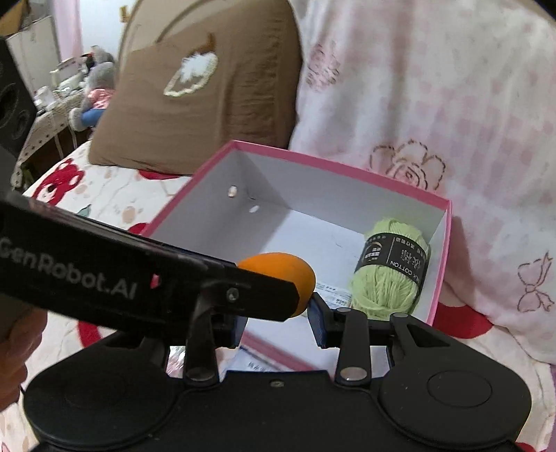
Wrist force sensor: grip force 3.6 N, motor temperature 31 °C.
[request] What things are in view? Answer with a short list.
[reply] Gripper, box, yarn, orange object, cushion, patterned fabric, hand
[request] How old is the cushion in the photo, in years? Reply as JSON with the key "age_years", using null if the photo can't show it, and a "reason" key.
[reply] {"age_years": null, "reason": "The photo can't show how old the cushion is."}
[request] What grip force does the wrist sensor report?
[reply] The sensor reports a grip force of 3.6 N.
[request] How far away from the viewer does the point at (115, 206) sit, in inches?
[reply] roughly 18.1 inches
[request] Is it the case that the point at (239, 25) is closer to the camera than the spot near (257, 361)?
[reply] no
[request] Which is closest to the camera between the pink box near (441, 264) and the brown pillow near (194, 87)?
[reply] the pink box
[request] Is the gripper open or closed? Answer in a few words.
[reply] Partly closed, around an object
